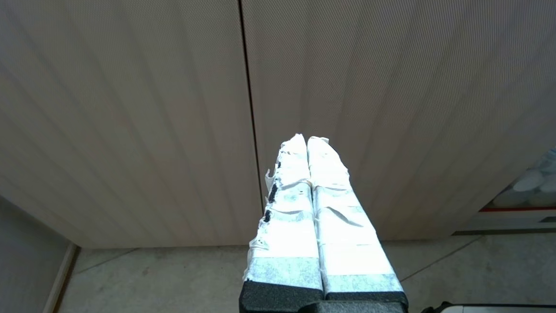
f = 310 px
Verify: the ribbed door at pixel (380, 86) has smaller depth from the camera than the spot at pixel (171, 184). Yep.
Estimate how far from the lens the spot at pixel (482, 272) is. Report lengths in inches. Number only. 28.5
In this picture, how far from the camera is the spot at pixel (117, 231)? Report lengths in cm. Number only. 63.7
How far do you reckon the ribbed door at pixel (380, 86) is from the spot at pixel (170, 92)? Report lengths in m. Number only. 0.224
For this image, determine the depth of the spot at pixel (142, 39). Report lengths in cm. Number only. 28.2
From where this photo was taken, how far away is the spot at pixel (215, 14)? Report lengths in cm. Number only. 26.5
